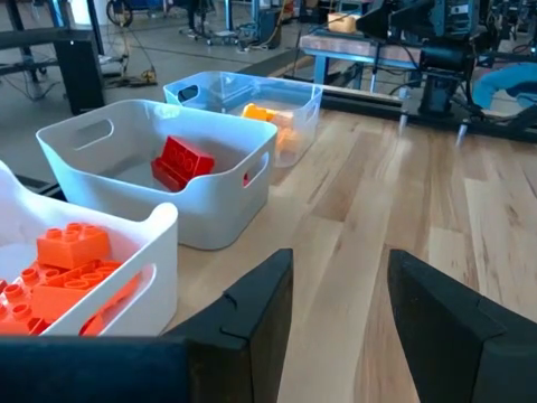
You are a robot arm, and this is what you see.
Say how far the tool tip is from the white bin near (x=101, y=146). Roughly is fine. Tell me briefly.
0.38 meters, roughly.
